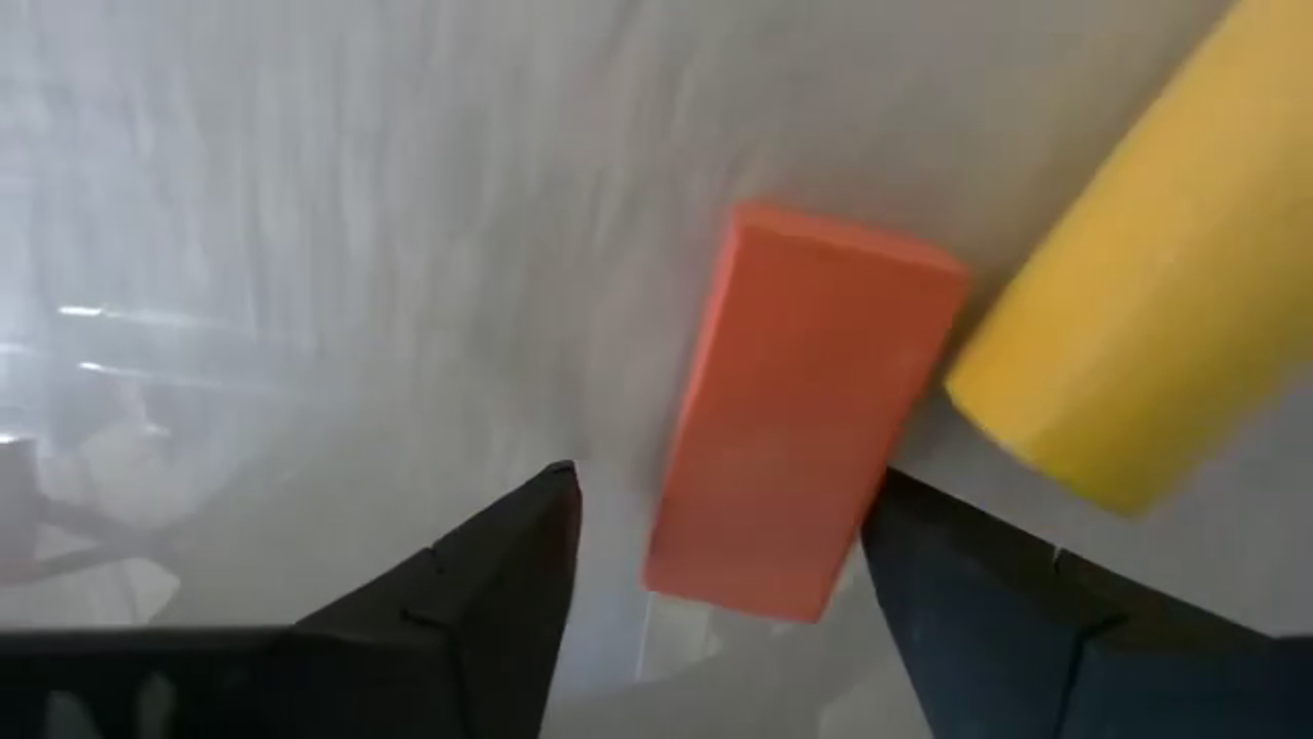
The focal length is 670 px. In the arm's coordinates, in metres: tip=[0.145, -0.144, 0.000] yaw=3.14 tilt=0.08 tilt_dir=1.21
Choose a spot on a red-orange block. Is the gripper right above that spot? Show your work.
Red-orange block: pixel (801, 436)
Spot straight below the gripper: (724, 491)
Error right in the image: about 0.008 m
Error up in the image: about 0.019 m
Image right, in the arm's axes = (cos(yaw), sin(yaw)) = (cos(3.14), sin(3.14)) = (-1.000, 0.002)
Image up, in the arm's axes = (-sin(yaw), cos(yaw)) = (-0.002, -1.000)
Move = error right * image right + error up * image up = 0.008 * (-1.000, 0.002) + 0.019 * (-0.002, -1.000) = (-0.008, -0.019) m
Target = tip + move = (0.145, -0.144) + (-0.008, -0.019) = (0.137, -0.163) m
Distance to move = sqrt((-0.008)^2 + (-0.019)^2) = 0.021 m
Lined up (within 0.02 m)? 0.021 >= 0.02, so no
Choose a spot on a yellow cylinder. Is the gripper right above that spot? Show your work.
Yellow cylinder: pixel (1149, 308)
Spot straight below the gripper: (724, 491)
Error right in the image: about 0.042 m
Error up in the image: about 0.040 m
Image right, in the arm's axes = (cos(yaw), sin(yaw)) = (cos(3.14), sin(3.14)) = (-1.000, 0.002)
Image up, in the arm's axes = (-sin(yaw), cos(yaw)) = (-0.002, -1.000)
Move = error right * image right + error up * image up = 0.042 * (-1.000, 0.002) + 0.040 * (-0.002, -1.000) = (-0.042, -0.040) m
Target = tip + move = (0.145, -0.144) + (-0.042, -0.040) = (0.103, -0.184) m
Distance to move = sqrt((-0.042)^2 + (-0.040)^2) = 0.058 m
Lined up (within 0.02 m)? 0.058 >= 0.02, so no
